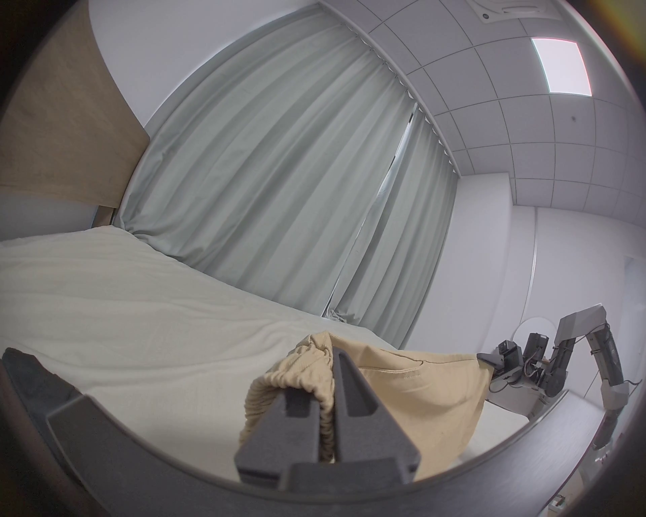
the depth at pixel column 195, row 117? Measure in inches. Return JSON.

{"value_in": 24.8}

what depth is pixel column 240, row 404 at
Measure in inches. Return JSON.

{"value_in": 9.0}

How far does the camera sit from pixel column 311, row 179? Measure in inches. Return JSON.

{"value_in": 41.3}

